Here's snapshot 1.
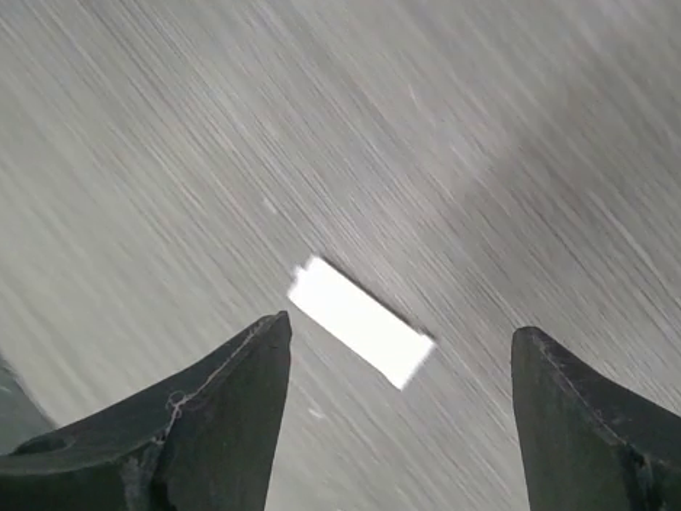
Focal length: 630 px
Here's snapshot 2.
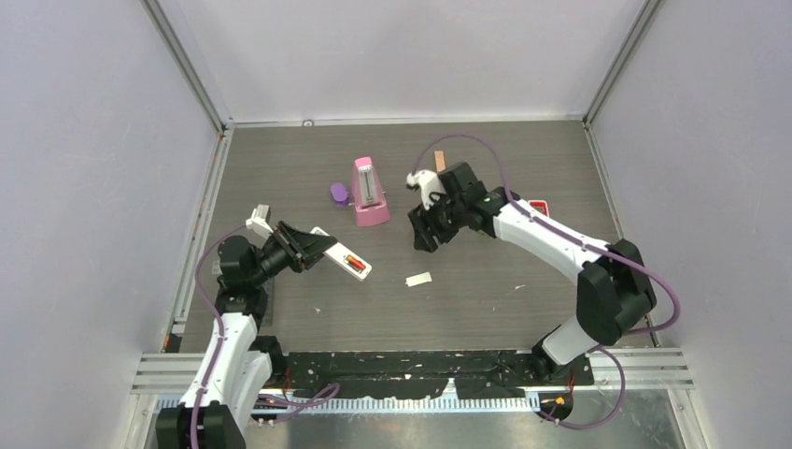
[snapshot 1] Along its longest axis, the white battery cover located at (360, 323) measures 0.07 meters.
